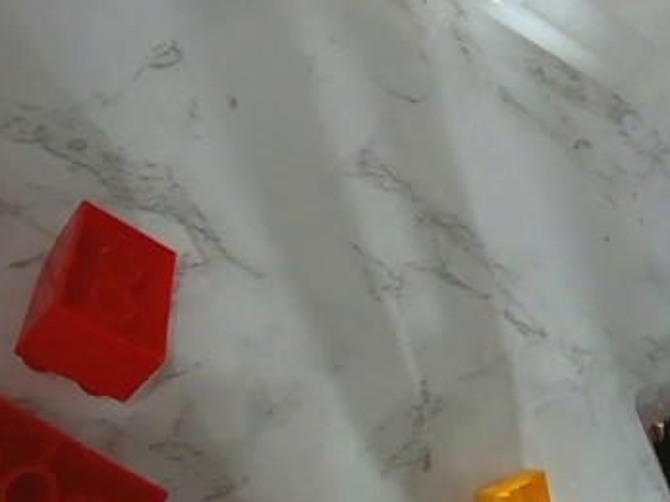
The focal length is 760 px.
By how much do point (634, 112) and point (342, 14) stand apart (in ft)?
0.67

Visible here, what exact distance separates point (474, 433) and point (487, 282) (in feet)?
0.21

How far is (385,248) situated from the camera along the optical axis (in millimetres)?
293

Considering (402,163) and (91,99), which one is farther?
(402,163)

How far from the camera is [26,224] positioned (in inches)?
8.47

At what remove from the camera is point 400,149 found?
0.31m

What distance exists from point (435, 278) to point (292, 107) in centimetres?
9.0

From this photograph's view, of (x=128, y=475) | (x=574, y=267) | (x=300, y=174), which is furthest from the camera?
(x=574, y=267)

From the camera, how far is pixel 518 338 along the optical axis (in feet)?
1.08

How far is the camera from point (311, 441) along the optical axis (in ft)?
0.85

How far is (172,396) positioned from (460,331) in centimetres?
12.7

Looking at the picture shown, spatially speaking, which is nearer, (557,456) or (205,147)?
(205,147)

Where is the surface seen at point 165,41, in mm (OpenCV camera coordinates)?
(-56, -69, 251)

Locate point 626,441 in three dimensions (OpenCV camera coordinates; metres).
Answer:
(0.143, 0.093, 0.364)

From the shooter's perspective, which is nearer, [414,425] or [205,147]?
[205,147]

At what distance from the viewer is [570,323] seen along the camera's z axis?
13.88 inches

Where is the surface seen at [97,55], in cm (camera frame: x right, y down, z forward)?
(-7.3, -6.1, 23.6)

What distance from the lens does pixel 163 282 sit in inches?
8.55

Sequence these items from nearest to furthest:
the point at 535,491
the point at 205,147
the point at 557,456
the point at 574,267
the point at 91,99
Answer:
the point at 91,99 < the point at 205,147 < the point at 535,491 < the point at 557,456 < the point at 574,267

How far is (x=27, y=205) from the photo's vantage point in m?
0.22

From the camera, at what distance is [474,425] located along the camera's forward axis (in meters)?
0.30

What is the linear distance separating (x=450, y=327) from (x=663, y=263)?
0.17m

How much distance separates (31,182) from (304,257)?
0.09m
